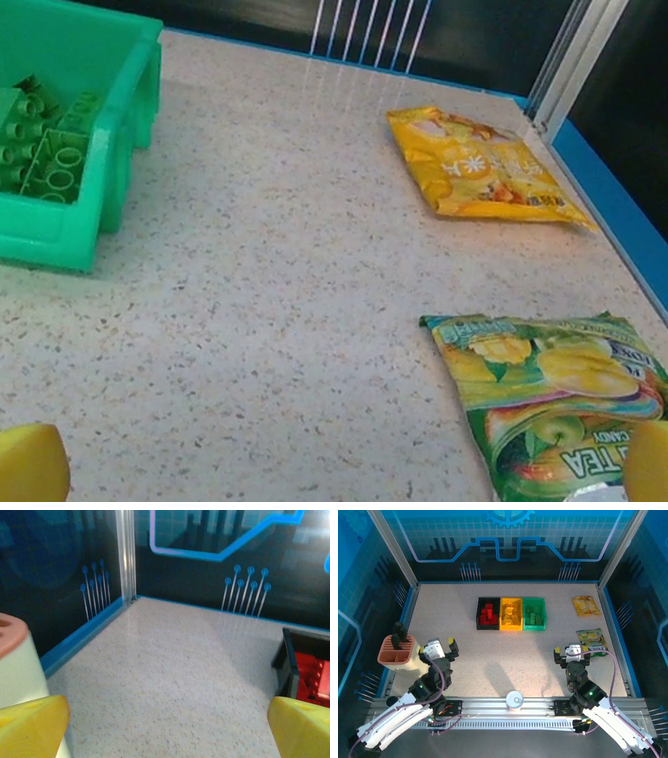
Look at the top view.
### Would a move to the left bring the gripper in line with the green bin at pixel x=3, y=123?
Yes.

### How much reach is still needed along the approach axis to get level with the green bin at pixel x=3, y=123 in meters?
0.213

